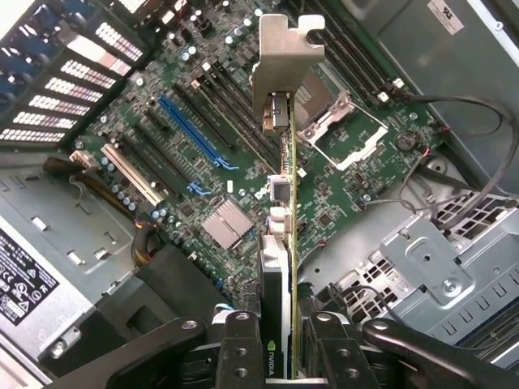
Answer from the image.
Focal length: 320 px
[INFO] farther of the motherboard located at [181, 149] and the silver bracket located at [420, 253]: motherboard
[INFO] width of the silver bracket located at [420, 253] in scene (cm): 5.0
